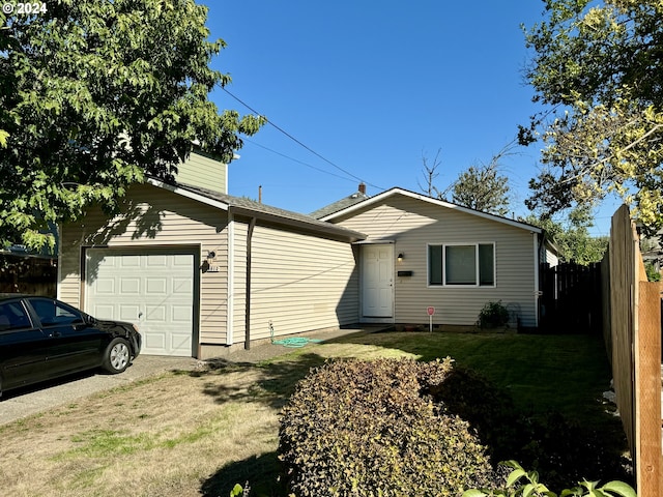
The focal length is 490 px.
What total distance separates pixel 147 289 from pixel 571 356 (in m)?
8.64

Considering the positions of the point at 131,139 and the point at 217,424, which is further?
the point at 131,139

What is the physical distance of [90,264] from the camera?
1092 centimetres

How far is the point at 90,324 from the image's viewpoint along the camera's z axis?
819 cm

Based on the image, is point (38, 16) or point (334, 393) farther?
point (38, 16)

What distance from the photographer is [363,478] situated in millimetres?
2625

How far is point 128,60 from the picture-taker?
9.30m

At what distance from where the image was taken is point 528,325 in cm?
1378

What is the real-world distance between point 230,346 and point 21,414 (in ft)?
12.8

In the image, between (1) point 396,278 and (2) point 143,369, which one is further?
(1) point 396,278

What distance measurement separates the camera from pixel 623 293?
11.9 feet

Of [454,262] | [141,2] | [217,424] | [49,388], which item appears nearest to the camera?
[217,424]

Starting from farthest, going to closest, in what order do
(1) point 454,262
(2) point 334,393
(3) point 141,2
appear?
(1) point 454,262, (3) point 141,2, (2) point 334,393

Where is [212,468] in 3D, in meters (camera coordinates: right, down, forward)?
(-1.09, 2.03, 4.53)

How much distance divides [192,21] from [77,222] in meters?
4.99

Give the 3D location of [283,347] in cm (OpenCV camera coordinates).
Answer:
(-105, 215, 1066)

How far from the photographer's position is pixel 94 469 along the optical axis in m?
4.60

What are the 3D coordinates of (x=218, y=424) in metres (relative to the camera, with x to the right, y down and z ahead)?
(-1.32, 2.05, 5.72)

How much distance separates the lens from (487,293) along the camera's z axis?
14273mm

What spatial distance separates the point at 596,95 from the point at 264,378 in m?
8.48

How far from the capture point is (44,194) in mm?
8164

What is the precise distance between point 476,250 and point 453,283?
3.94ft

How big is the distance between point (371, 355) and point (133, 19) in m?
7.63
